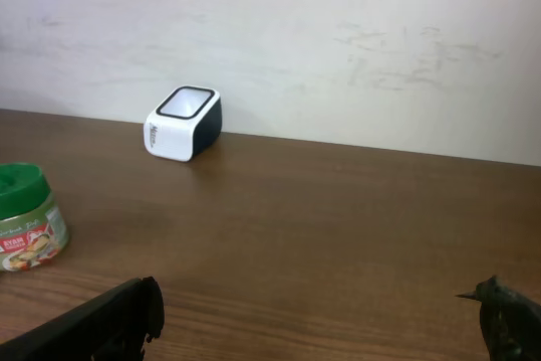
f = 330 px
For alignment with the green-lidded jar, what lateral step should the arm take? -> 25.9 cm left
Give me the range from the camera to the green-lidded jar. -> 29.5 cm
